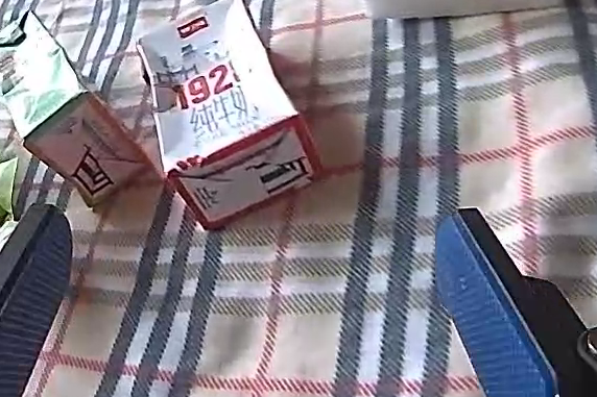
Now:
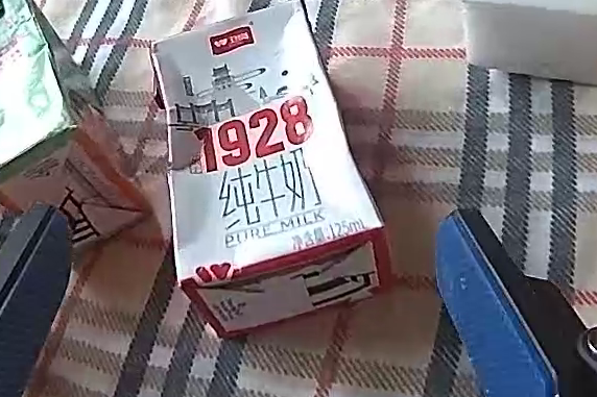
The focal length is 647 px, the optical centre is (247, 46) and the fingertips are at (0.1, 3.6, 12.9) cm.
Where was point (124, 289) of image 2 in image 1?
[135, 216]
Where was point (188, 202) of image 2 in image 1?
[170, 129]
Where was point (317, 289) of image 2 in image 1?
[267, 177]
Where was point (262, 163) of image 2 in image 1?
[218, 97]
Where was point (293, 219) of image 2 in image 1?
[240, 123]
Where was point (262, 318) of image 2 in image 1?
[233, 207]
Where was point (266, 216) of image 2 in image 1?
[222, 125]
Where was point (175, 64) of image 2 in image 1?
[153, 48]
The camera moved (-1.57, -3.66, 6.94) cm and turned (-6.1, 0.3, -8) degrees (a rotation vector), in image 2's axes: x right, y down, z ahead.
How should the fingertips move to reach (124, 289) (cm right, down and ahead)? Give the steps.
Same point in image 1: (135, 216)
Lens distortion: large, but it has little effect on this depth
Without the rotation = (135, 216) rotated by (6.1, -0.3, 8) degrees = (116, 127)
Parallax in y = 127 - 289 = -162 px
Pixels from centre = 127 - 46 = 81 px
Depth = (focal length * move down - pixels from centre * move ahead) / parallax = (647 * (-3.66) - 81 * 6.94) / (-162) = (-2368.02 - 562.14) / (-162) = -2930.16 / (-162) = 18.1 cm
Right of the camera ≈ -3.7 cm
Down from the camera ≈ 7.3 cm
From the fingertips = (right, down, depth) - fingertips = (-3.7, 7.3, 18.1) - (0.1, 3.6, 12.9) = (-3.8, 3.7, 5.2) cm
Between the fingers? no
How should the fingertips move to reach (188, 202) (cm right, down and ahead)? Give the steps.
Same point in image 1: (170, 129)
Lens distortion: small
Without the rotation = (170, 129) rotated by (6.1, -0.3, 8) degrees = (161, 48)
Parallax in y = 48 - 202 = -154 px
Pixels from centre = 48 - 46 = 2 px
Depth = (focal length * move down - pixels from centre * move ahead) / parallax = (647 * (-3.66) - 2 * 6.94) / (-154) = (-2368.02 - 13.88) / (-154) = -2381.9 / (-154) = 15.5 cm
Right of the camera = (x - centre x) * depth / focal length = (188 - 247) * 15.5 / 647 = -1.4 cm
Down from the camera = (y - centre y) * depth / focal length = (202 - 46) * 15.5 / 647 = 3.7 cm
From the fingertips = (right, down, depth) - fingertips = (-1.4, 3.7, 15.5) - (0.1, 3.6, 12.9) = (-1.5, 0.1, 2.6) cm
Between the fingers? no
